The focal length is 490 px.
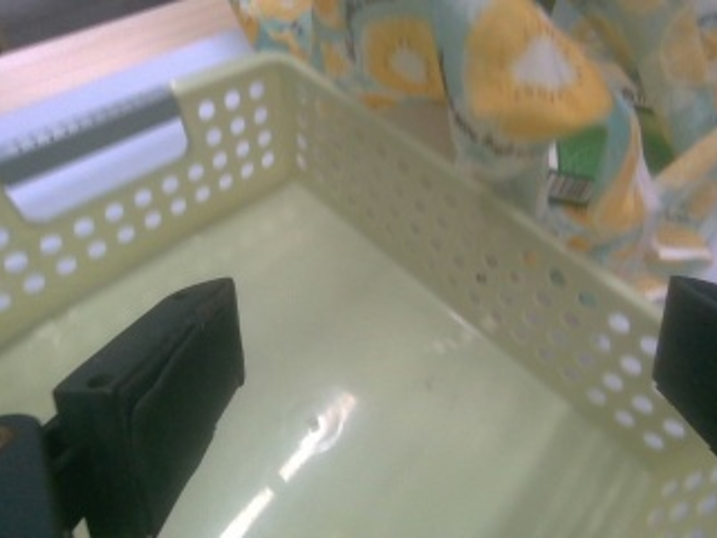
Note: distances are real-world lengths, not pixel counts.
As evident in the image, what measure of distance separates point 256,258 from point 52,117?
0.609 ft

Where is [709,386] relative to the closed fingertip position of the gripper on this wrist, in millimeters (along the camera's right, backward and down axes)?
(38, 36, 13)

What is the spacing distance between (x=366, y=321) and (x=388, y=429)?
58mm

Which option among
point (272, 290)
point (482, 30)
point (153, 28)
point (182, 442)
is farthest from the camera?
point (153, 28)

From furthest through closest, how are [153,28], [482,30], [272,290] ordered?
[153,28], [272,290], [482,30]

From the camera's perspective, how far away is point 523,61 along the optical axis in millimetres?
156

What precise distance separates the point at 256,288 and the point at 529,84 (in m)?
0.172

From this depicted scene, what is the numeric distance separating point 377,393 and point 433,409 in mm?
28

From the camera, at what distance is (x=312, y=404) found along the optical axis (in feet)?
0.758

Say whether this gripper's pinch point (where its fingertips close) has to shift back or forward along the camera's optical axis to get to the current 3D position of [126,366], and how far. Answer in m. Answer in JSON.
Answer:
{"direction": "back", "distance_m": 0.048}

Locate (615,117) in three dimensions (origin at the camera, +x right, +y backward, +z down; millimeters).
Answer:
(90, -163, -53)

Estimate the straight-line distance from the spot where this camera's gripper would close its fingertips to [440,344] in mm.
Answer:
148

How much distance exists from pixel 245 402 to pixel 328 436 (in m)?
0.042

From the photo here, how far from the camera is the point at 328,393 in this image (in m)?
0.234

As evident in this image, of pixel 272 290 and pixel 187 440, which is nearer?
pixel 187 440

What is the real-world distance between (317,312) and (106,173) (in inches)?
6.47

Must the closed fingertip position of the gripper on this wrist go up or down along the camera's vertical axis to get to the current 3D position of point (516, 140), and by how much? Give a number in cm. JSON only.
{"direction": "up", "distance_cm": 5.1}

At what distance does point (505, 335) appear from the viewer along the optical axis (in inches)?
9.58

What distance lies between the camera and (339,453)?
0.218 metres

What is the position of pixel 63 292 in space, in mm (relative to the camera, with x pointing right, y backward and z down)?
(-144, -249, 12)

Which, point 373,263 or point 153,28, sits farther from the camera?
point 153,28

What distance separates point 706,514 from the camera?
0.546 ft

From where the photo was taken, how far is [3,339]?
0.782 feet

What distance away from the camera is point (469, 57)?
0.525 feet

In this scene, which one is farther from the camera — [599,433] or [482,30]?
[599,433]

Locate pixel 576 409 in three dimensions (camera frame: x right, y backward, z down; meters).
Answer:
(0.109, -0.232, 0.070)

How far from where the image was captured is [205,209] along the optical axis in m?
0.283
